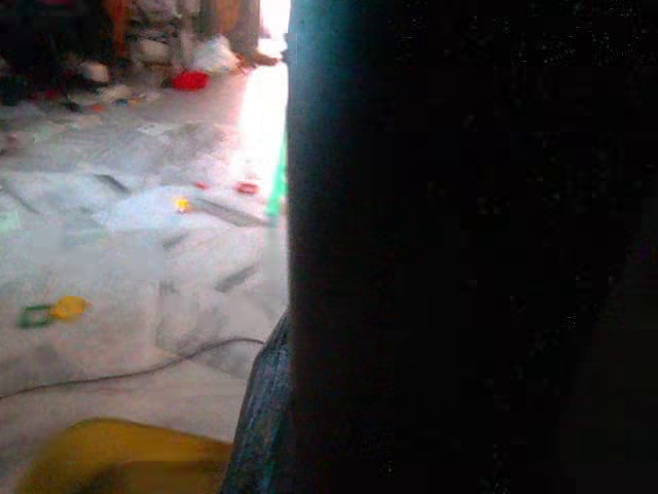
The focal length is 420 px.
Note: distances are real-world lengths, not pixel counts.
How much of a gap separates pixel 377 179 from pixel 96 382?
1048mm

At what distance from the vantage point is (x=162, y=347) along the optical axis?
0.994m

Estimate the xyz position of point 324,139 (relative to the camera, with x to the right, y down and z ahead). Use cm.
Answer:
(-0.1, -1.3, 5.2)

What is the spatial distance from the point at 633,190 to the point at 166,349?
3.489 ft

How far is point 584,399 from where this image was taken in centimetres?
5.8

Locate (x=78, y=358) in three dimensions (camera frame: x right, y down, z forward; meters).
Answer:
(-0.573, 0.266, 0.949)

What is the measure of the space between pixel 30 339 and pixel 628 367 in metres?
1.205

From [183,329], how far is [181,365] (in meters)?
0.109

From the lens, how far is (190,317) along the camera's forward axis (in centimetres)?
107.4

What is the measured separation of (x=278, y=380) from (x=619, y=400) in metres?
0.051

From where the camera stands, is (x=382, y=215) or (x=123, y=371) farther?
(x=123, y=371)

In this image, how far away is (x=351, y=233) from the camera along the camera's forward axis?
5.4cm

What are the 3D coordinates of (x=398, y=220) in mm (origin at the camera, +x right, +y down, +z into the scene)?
(9, -3, 53)

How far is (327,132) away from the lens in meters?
0.052

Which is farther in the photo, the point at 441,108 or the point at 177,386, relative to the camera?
the point at 177,386

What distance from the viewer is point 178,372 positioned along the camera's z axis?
94.5cm

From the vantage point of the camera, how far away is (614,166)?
51mm

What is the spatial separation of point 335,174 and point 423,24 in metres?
0.020

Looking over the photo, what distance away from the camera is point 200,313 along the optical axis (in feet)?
3.574

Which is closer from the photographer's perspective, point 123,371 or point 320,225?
point 320,225

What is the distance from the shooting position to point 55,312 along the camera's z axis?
3.440 feet
